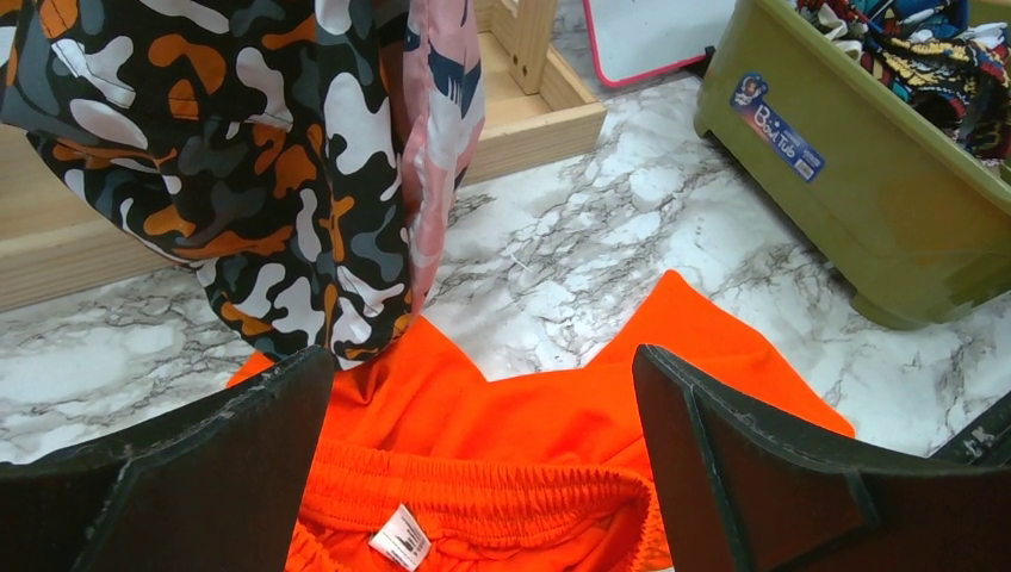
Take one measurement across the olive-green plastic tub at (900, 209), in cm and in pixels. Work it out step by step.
Real size ≈ 14.1 cm
Opposite edges: (807, 234), (905, 103)
Size in the image = √((905 − 807)² + (234 − 103)²) = 164 px
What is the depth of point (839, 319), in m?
0.474
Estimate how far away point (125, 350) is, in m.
0.363
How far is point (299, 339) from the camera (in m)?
0.362
